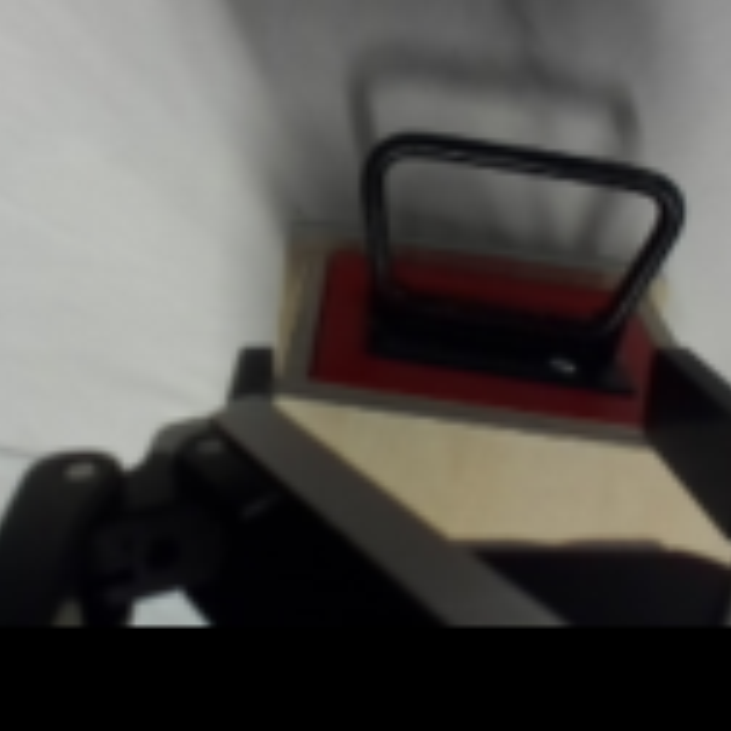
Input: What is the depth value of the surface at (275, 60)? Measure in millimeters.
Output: Roughly 243 mm
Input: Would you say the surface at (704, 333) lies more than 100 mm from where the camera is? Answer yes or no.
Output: Yes
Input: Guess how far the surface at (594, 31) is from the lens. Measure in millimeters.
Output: Roughly 234 mm
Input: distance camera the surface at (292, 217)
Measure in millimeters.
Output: Roughly 280 mm
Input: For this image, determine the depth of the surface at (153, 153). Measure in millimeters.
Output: Roughly 266 mm
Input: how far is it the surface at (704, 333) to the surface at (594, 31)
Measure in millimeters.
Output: Roughly 137 mm
